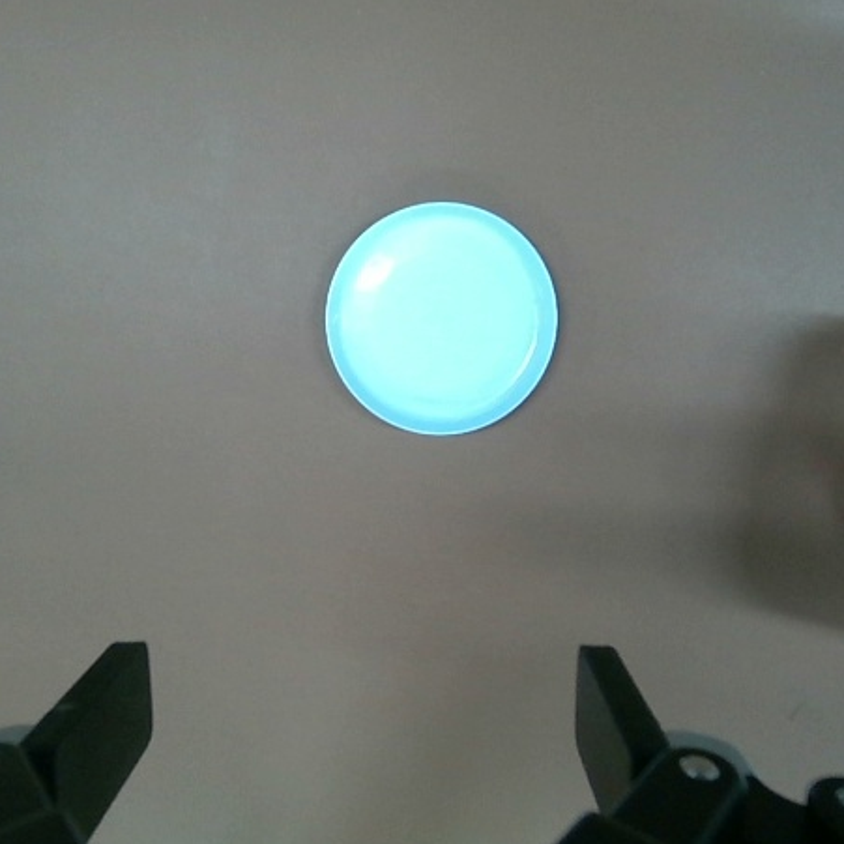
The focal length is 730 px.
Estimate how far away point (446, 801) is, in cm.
65.2
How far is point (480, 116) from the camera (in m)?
0.580
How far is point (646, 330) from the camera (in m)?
0.594
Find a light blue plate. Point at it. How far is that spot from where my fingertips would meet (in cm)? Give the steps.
Where the fingertips would meet: at (362, 686), depth ≈ 16.4 cm
Light blue plate: at (442, 300), depth ≈ 59.2 cm
Ahead = object depth − fingertip depth = 59.2 − 16.4 = 42.8 cm
Right of the fingertips ≈ 3.8 cm
Down from the fingertips ≈ -15.3 cm
Distance = √(ahead² + right² + down²) = √(42.8² + 3.8² + (-15.3)²) = 45.6 cm
